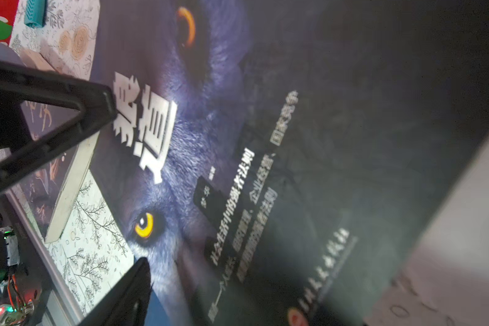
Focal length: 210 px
Input: How much does the wrist need to advance for the fingertips to be even with the book near <248, 132> (m)? Number only.
Output: 0.018
Input: Is the book near <248, 132> left or right of the gripper, and by how much (m)? Number only. Count right as positive.
Output: +0.013
Input: To point directly at the book near <248, 132>, which way does the arm need to shift in the wrist camera view, upward or downward?
Output: up
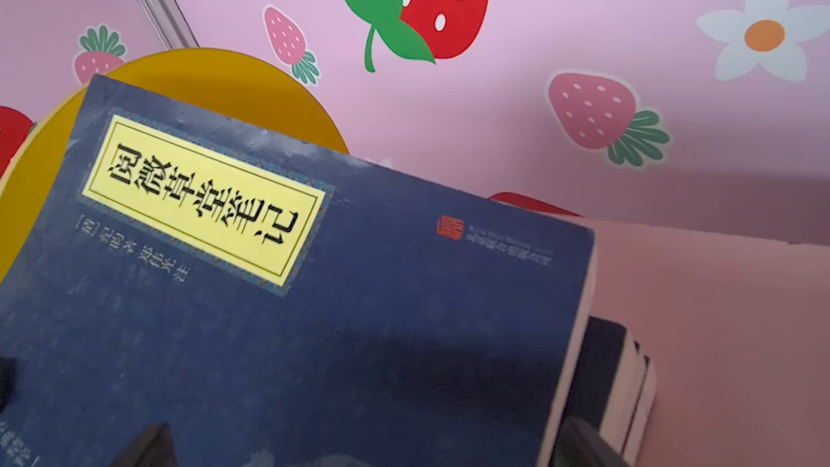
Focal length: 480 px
Input: How much does the wrist need to advance for the fingertips to be even with the leaning navy book near <280, 353> (m)? Number only.
Output: 0.036
Input: Is the leaning navy book near <280, 353> left or right of the gripper, and by how much (m)? Number only. Positive means right.
Output: -0.022
